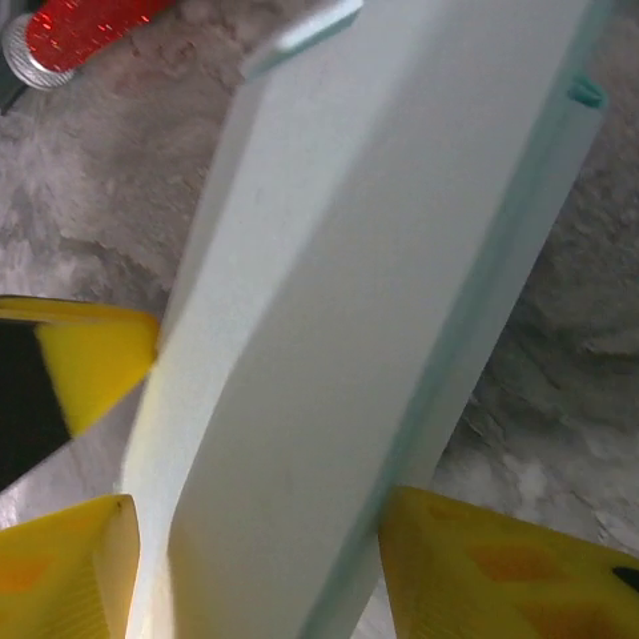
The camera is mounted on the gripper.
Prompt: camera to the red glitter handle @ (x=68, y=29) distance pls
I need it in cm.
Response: ~31.9 centimeters

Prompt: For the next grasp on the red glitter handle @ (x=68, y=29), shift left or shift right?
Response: Left

